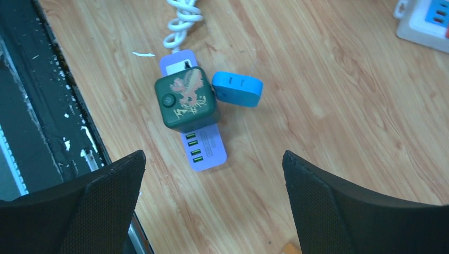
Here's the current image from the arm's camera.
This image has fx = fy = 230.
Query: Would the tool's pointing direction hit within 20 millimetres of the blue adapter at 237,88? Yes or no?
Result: no
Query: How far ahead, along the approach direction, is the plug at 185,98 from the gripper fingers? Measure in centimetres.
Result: 9.2 centimetres or so.
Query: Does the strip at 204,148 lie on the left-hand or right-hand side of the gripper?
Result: Easy: left.
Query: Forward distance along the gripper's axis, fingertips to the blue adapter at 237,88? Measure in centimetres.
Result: Estimated 10.2 centimetres.
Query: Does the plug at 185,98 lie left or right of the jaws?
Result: Going by the photo, left.
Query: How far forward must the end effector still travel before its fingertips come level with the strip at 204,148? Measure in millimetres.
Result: Approximately 85 millimetres.
